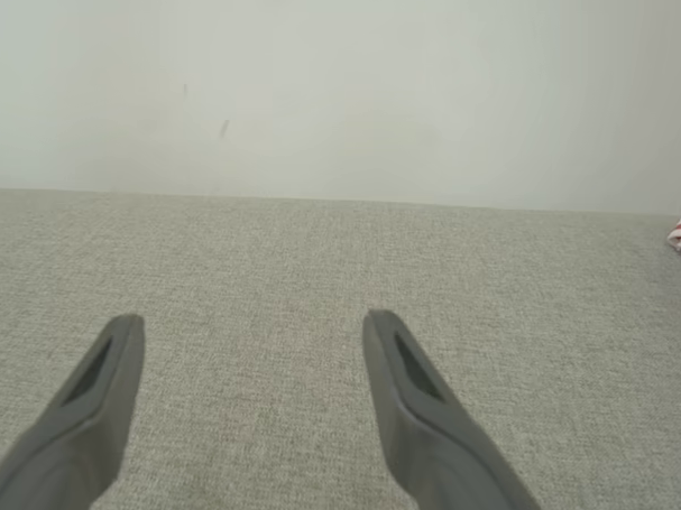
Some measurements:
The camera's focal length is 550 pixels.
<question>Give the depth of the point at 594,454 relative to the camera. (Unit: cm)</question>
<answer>Close to 17.5 centimetres.</answer>
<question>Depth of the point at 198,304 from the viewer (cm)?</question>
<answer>I'd say 22.7 centimetres.</answer>
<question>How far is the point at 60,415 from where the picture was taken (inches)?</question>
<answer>About 3.0 inches from the camera.</answer>
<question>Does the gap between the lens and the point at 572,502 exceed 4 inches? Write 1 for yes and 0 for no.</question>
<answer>1</answer>
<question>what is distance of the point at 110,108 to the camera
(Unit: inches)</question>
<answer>The camera is 19.5 inches from the point at 110,108.</answer>
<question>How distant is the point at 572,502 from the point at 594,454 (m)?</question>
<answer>The distance is about 0.022 metres.</answer>
